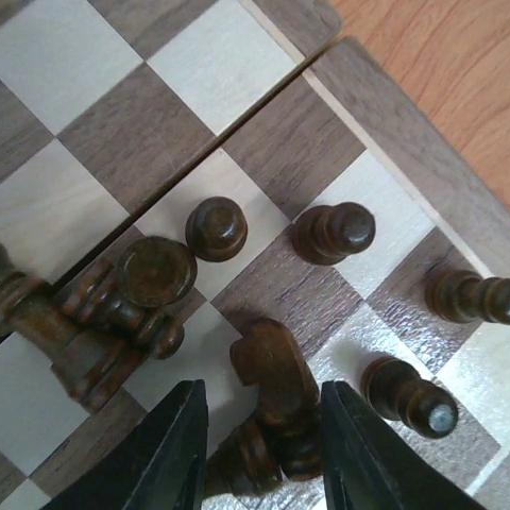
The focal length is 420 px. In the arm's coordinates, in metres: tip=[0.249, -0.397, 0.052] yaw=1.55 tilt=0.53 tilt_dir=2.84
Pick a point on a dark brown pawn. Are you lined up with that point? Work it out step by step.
Dark brown pawn: pixel (330, 234)
Spot straight below the gripper: (264, 405)
Offset right in the image ≈ 0.013 m
Offset up in the image ≈ 0.038 m
Image right, in the arm's axes = (cos(yaw), sin(yaw)) = (cos(1.55), sin(1.55)) = (0.021, 1.000)
Image up, in the arm's axes = (-sin(yaw), cos(yaw)) = (-1.000, 0.021)
Move = offset right × image right + offset up × image up = 0.013 × (0.021, 1.000) + 0.038 × (-1.000, 0.021) = (-0.038, 0.014) m
Target = tip + move = (0.249, -0.397) + (-0.038, 0.014) = (0.211, -0.383) m
Length of the move = √((-0.038)² + 0.014²) = 0.040 m
Lined up (within 0.02 m)? 0.040 ≥ 0.02, so no
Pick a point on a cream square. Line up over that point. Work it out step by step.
Cream square: pixel (49, 211)
Spot straight below the gripper: (264, 405)
Offset right in the image ≈ -0.053 m
Offset up in the image ≈ 0.047 m
Image right, in the arm's axes = (cos(yaw), sin(yaw)) = (cos(1.55), sin(1.55)) = (0.021, 1.000)
Image up, in the arm's axes = (-sin(yaw), cos(yaw)) = (-1.000, 0.021)
Move = offset right × image right + offset up × image up = -0.053 × (0.021, 1.000) + 0.047 × (-1.000, 0.021) = (-0.048, -0.052) m
Target = tip + move = (0.249, -0.397) + (-0.048, -0.052) = (0.201, -0.449) m
Length of the move = √((-0.048)² + (-0.052)²) = 0.071 m
Lined up before moving (within 0.02 m)? 0.071 ≥ 0.02, so no
